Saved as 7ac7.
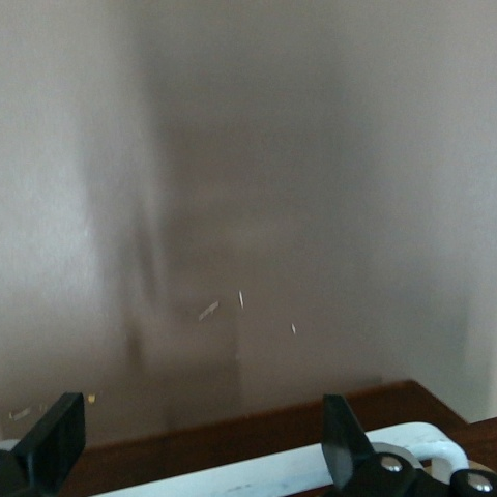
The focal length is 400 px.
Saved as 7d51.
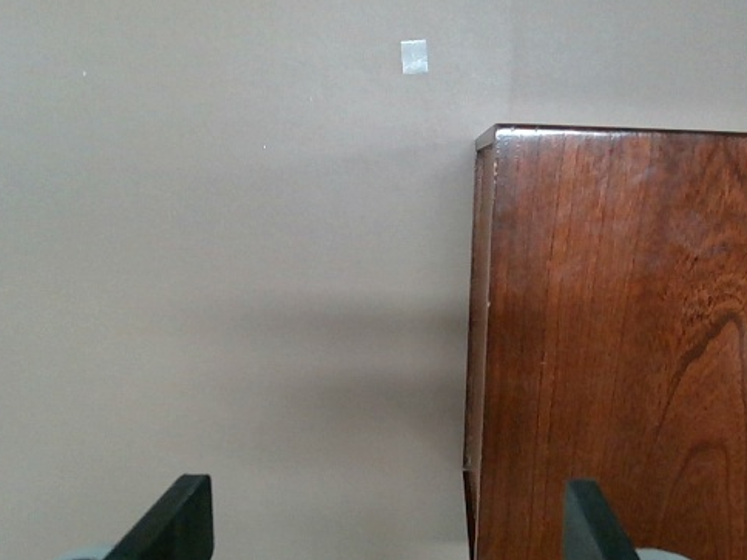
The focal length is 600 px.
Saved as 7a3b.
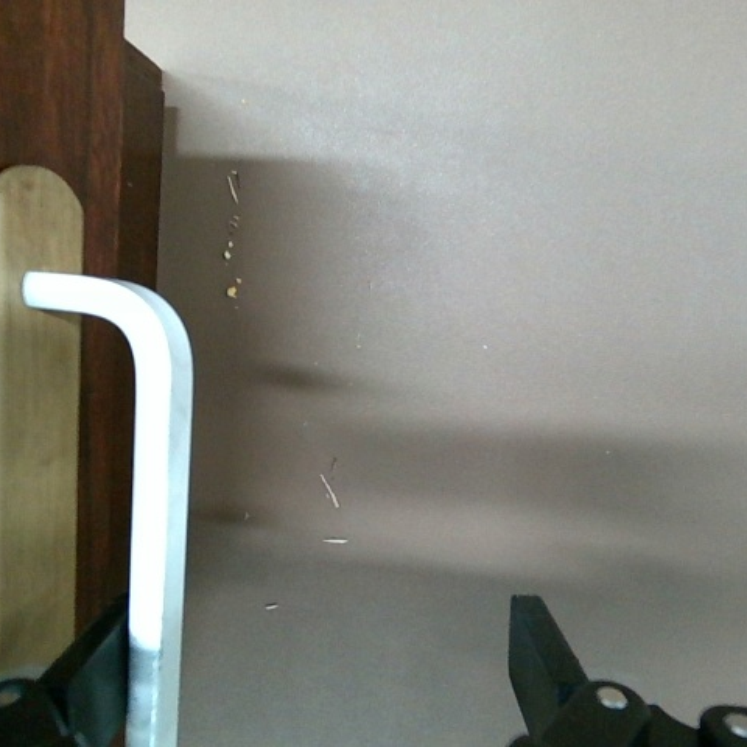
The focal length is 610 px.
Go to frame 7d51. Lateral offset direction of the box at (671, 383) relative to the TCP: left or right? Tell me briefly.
My answer: right.
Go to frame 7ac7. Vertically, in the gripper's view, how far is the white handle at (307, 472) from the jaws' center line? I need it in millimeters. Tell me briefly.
About 39 mm down.
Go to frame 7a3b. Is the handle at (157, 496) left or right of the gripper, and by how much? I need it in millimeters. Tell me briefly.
Maybe 35 mm to the left.
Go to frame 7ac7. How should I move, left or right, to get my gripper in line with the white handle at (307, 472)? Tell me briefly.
Right!
